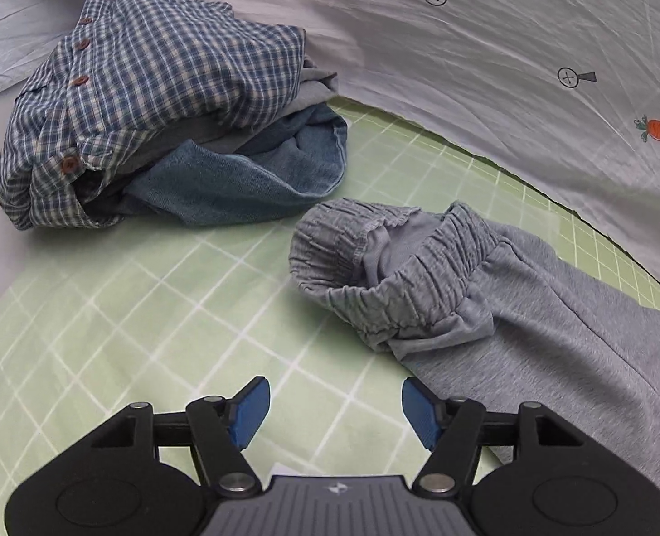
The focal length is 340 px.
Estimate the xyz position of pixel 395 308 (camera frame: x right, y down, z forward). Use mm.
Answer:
(35, 21, 176)

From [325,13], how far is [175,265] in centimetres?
39.1

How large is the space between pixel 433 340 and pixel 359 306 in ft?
0.155

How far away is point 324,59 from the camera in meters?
0.419

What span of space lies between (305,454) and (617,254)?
44.7 centimetres

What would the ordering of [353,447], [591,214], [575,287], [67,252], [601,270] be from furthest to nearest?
[591,214]
[601,270]
[575,287]
[67,252]
[353,447]

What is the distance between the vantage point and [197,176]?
227mm

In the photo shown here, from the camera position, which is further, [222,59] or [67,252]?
[67,252]

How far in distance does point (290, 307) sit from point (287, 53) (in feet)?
0.688

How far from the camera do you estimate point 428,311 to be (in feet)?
0.583

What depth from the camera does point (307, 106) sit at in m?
0.329

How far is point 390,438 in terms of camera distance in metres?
0.174

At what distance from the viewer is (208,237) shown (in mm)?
256

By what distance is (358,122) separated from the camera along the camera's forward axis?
414mm

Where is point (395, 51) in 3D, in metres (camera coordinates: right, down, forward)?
(0.085, -0.299, 0.388)

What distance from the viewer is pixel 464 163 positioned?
0.384m

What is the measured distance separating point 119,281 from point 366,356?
0.618ft

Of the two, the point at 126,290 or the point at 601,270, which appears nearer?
the point at 126,290

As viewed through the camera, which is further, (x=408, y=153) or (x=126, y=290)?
(x=408, y=153)

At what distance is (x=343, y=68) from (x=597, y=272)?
42.4 centimetres

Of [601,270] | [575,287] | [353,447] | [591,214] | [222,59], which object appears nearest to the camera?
[353,447]

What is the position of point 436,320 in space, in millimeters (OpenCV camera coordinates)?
(59, 28, 181)

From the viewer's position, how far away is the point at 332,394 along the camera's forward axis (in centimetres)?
18.8
